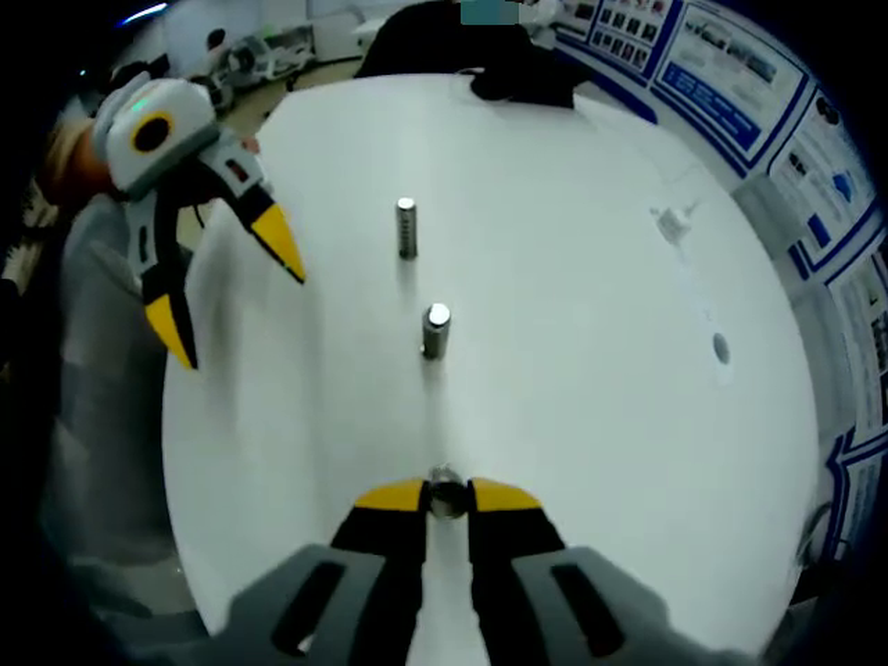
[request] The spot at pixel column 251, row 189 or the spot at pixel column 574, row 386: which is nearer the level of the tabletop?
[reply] The spot at pixel column 574, row 386.
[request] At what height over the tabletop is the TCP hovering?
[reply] 5.3 centimeters.
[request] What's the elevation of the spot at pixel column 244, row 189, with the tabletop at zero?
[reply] 10.2 centimeters.
